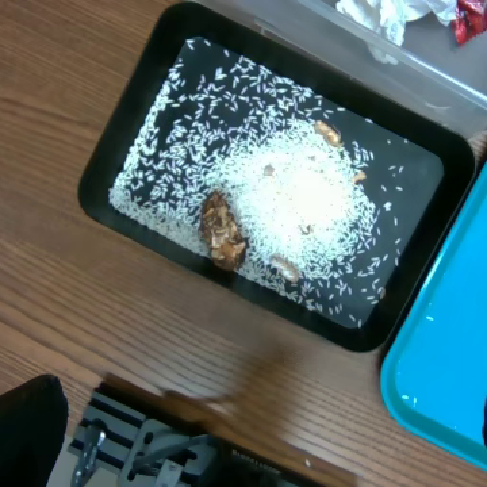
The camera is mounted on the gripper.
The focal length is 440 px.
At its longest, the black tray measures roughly 28.3 cm.
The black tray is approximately 19.7 cm in width.
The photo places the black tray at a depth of 35.2 cm.
